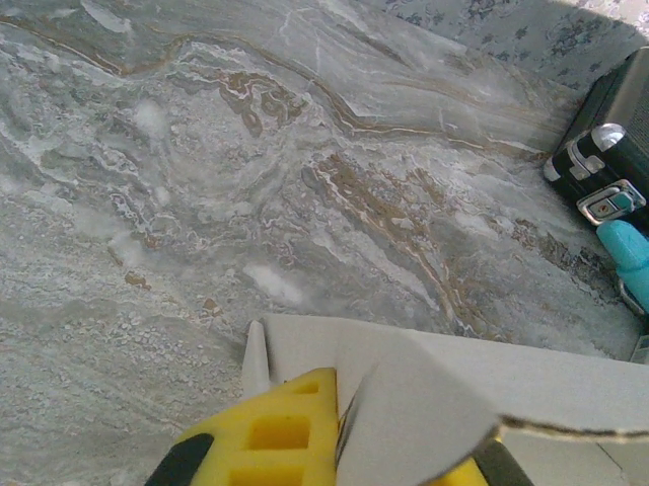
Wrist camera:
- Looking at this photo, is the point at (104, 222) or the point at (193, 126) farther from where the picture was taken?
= point at (193, 126)
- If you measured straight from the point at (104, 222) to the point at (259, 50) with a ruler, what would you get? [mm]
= 155
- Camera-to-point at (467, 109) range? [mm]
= 336
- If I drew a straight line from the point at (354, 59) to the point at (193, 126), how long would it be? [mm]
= 145
